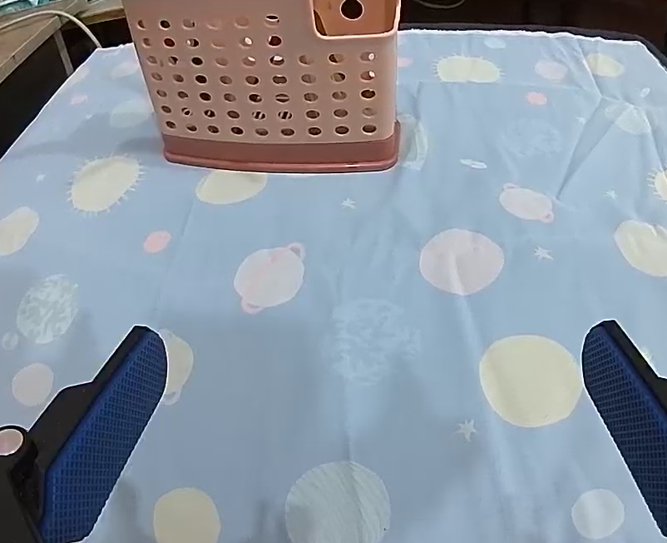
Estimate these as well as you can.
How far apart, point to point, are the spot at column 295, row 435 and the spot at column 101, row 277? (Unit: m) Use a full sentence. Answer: The straight-line distance between the spot at column 295, row 435 and the spot at column 101, row 277 is 0.168 meters.
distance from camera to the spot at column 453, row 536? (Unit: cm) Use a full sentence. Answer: Seen from the camera, the spot at column 453, row 536 lies at a depth of 20.1 centimeters.
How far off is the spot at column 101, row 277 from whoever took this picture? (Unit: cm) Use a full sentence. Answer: The spot at column 101, row 277 sits 31.5 centimeters from the camera.
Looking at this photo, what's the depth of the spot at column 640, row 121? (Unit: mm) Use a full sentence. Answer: Along the camera's viewing axis, the spot at column 640, row 121 is 370 millimeters out.
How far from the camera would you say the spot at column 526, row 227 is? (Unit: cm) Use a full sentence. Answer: The spot at column 526, row 227 lies at roughly 30.5 centimeters from the camera.
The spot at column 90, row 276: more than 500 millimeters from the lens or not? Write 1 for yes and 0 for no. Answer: 0
